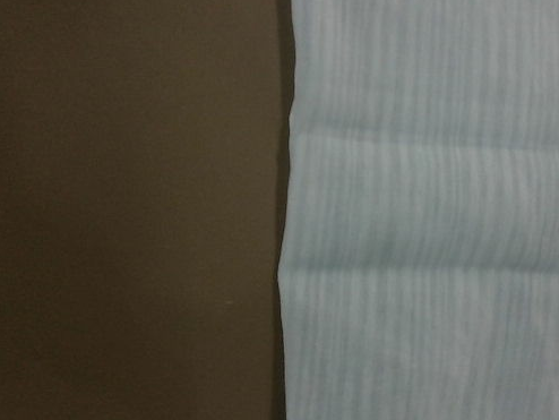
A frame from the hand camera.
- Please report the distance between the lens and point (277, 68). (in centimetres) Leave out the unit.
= 16.6
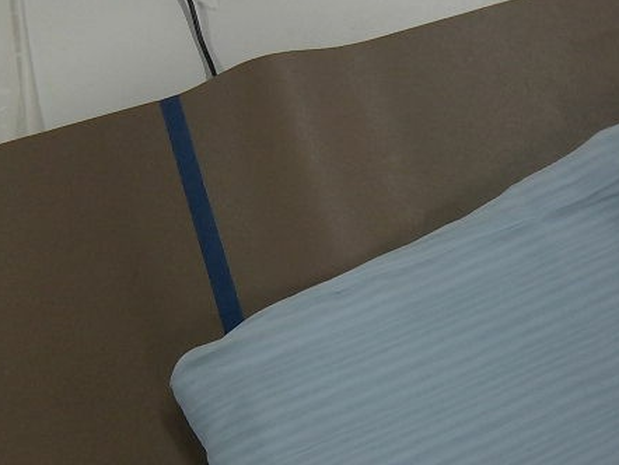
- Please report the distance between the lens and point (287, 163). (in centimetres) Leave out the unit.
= 31.5
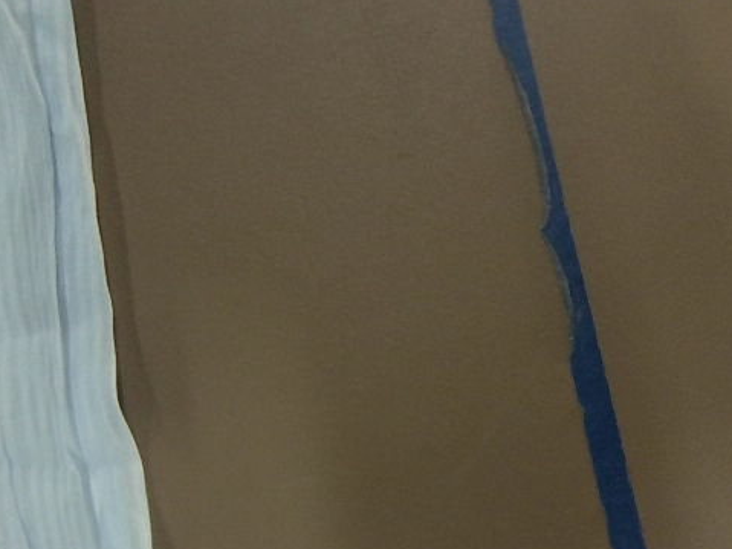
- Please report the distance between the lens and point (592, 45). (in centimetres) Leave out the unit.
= 23.0
